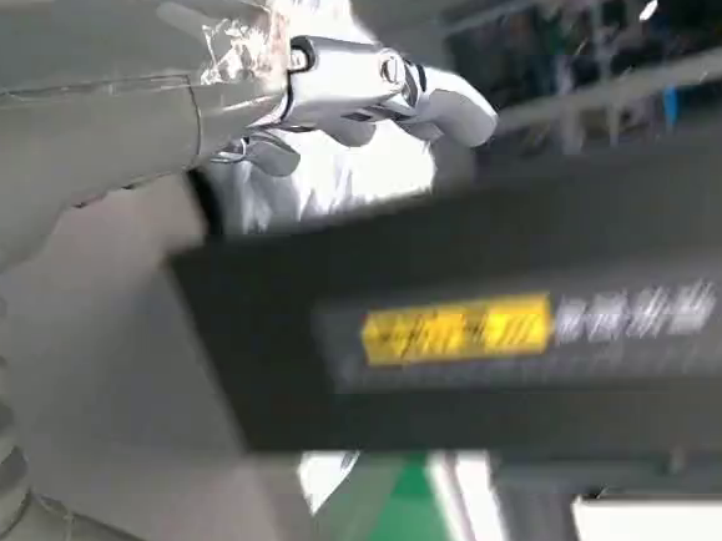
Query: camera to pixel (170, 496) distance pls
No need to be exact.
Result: About 34 centimetres.
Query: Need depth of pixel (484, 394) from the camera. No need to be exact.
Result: About 31 centimetres.
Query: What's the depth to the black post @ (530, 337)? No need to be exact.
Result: About 29 centimetres.
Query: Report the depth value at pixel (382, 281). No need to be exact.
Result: About 31 centimetres.
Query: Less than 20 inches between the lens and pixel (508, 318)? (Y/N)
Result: Y.
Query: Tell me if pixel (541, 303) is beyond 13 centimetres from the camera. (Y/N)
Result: Y.
